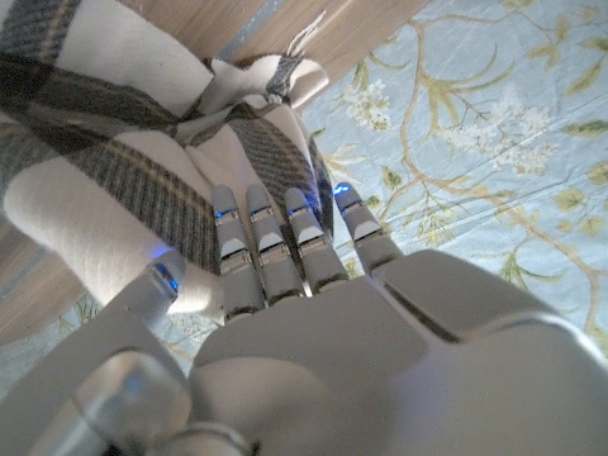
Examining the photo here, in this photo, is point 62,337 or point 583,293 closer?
point 583,293

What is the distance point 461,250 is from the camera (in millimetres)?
515

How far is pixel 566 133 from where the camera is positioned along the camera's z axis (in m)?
0.478

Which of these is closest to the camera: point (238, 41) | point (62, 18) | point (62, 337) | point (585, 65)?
point (62, 18)

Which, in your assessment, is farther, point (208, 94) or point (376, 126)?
point (376, 126)

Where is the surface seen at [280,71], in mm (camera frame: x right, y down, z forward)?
(-34, -189, 375)

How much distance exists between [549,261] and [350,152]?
0.337 meters

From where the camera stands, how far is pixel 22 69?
0.173 meters

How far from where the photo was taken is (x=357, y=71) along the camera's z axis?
53.6 cm

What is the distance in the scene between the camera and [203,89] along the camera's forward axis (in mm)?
305

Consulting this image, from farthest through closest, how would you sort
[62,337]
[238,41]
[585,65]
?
[62,337], [585,65], [238,41]

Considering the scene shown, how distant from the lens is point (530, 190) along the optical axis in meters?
0.491

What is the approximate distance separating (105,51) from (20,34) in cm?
6.0

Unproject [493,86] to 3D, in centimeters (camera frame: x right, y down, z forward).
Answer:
(28.5, -20.0, 49.3)

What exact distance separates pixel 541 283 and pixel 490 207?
0.128 metres

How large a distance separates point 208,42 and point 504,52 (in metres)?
0.455

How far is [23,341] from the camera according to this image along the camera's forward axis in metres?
0.703

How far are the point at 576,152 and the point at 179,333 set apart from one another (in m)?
0.796

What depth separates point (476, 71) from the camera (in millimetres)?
497

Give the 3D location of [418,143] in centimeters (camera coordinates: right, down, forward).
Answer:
(18.9, -13.1, 52.1)

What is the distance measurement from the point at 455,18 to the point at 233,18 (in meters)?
0.398

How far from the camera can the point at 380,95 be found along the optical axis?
530mm
